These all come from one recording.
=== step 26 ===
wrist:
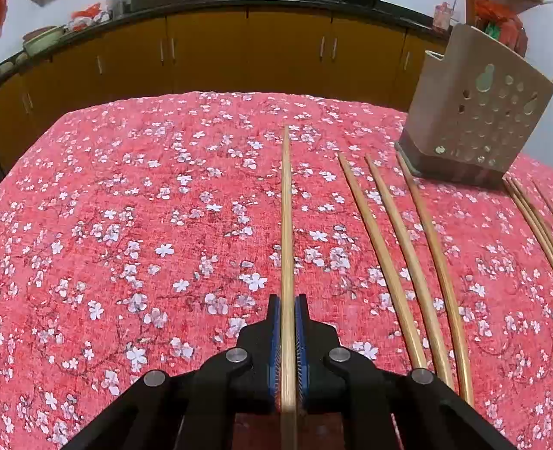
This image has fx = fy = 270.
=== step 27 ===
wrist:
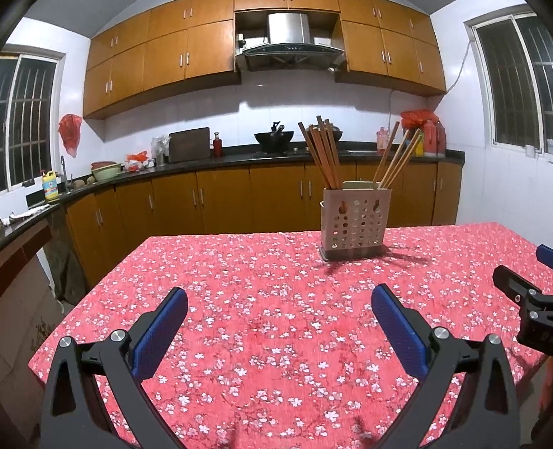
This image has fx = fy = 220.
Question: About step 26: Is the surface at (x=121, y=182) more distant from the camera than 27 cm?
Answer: No.

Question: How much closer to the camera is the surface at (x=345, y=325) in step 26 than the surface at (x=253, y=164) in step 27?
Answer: 133.5 cm.

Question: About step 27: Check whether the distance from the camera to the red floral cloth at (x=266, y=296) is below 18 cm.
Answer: No.

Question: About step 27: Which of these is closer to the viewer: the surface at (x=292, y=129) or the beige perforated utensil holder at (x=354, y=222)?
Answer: The beige perforated utensil holder at (x=354, y=222).

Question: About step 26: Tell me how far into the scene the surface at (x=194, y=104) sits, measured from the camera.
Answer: About 28.1 cm.

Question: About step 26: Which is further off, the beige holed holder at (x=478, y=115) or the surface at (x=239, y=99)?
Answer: The surface at (x=239, y=99).

